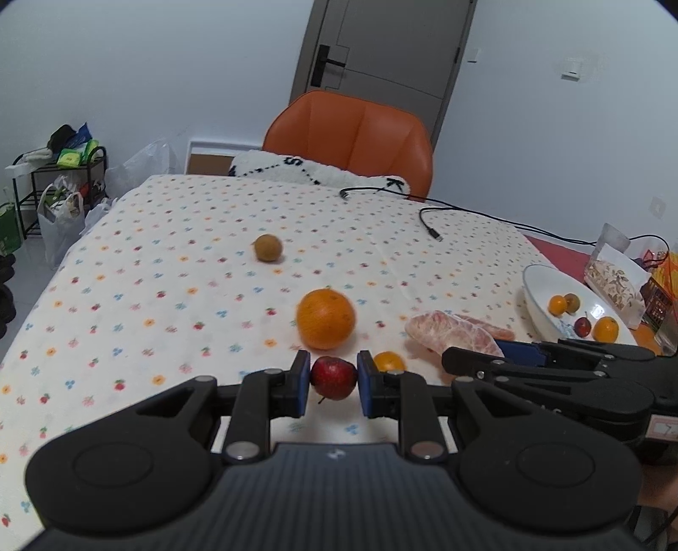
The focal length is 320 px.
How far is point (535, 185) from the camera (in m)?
1.02
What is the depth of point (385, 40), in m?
1.29
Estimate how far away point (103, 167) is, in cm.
128.2
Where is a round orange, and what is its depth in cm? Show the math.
Pixel: (326, 316)
Edge pixels: (295, 319), (355, 319)
Span in the image = 355 - 295 = 60 px
True span ≈ 4.0 cm
Distance from the camera = focal length × true span / span in the image = 320 × 4.0 / 60 = 21.3 cm
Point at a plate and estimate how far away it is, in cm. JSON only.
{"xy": [542, 282], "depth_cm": 35.2}
